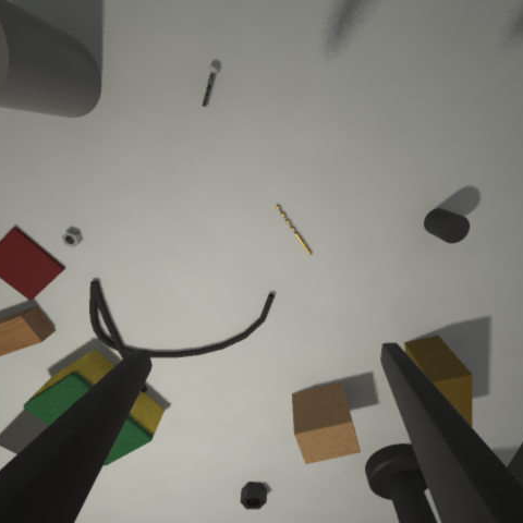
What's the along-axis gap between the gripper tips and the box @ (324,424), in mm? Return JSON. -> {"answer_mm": 129}
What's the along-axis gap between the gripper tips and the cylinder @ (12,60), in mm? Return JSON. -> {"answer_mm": 90}
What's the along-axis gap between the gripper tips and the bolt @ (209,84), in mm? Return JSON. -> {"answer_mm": 170}
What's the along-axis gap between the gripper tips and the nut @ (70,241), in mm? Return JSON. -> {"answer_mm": 169}
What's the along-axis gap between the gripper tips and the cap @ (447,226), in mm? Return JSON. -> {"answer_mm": 150}
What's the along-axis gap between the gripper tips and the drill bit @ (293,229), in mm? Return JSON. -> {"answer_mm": 175}
